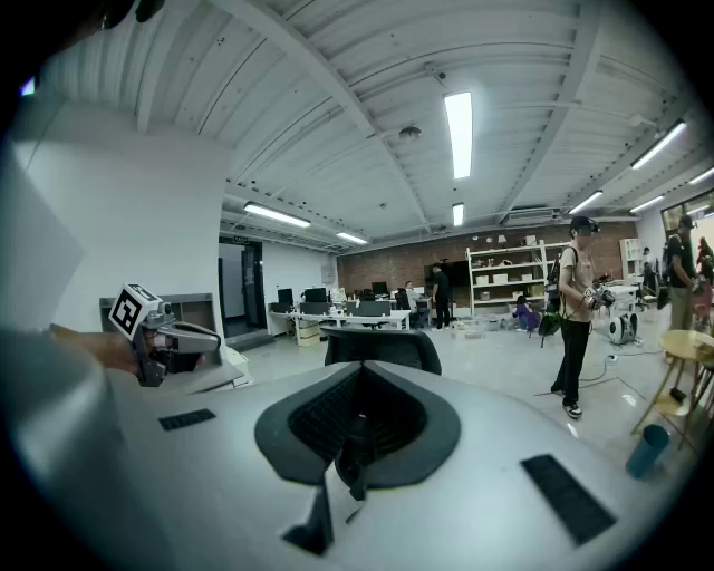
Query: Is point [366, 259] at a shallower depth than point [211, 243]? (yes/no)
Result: No.
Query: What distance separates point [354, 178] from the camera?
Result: Roughly 2.44 m.
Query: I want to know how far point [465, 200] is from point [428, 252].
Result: Roughly 2.09 m.
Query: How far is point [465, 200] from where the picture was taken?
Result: Roughly 3.17 m.
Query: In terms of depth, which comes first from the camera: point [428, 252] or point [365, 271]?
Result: Point [428, 252].
